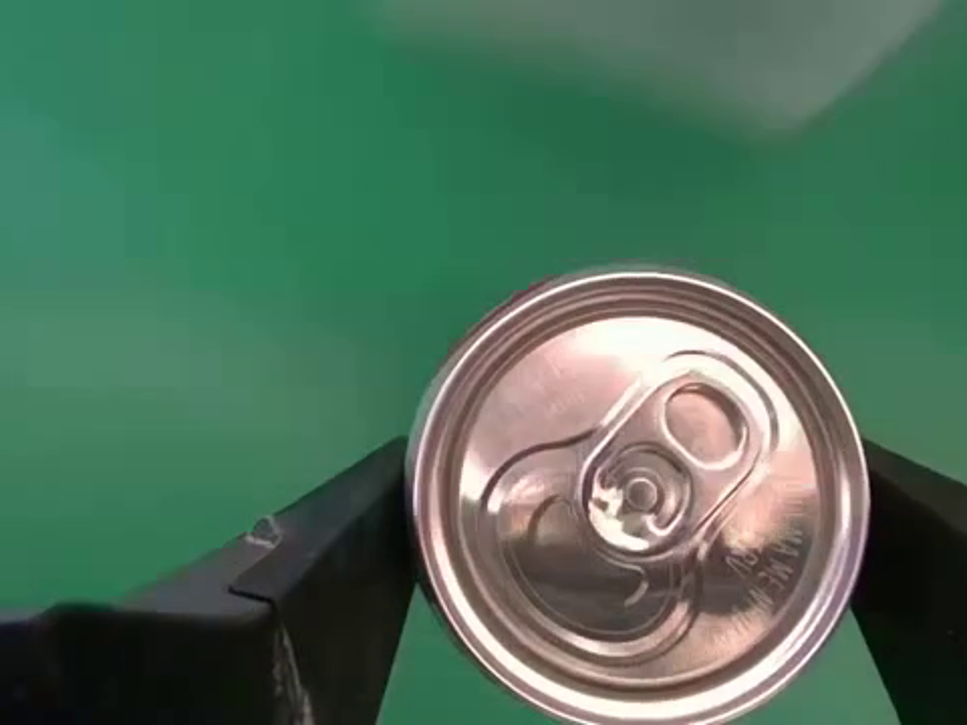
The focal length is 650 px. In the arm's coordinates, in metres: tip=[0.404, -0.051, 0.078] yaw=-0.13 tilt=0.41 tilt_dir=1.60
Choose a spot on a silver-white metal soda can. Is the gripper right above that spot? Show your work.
Silver-white metal soda can: pixel (637, 494)
Going straight down, the gripper lands at: (636, 472)
Error right in the picture ≈ 0.000 m
Error up in the picture ≈ 0.002 m
Picture right, in the arm's axes = (cos(yaw), sin(yaw)) = (cos(-0.13), sin(-0.13)) = (0.992, -0.130)
Picture up, in the arm's axes = (-sin(yaw), cos(yaw)) = (0.130, 0.992)
Move = error right × picture right + error up × picture up = 0.000 × (0.992, -0.130) + 0.002 × (0.130, 0.992) = (0.000, 0.002) m
Goal = tip + move = (0.404, -0.051) + (0.000, 0.002) = (0.404, -0.049) m
Distance to move = √(0.000² + 0.002²) = 0.002 m
Lined up (within 0.02 m)? 0.002 < 0.02, so yes
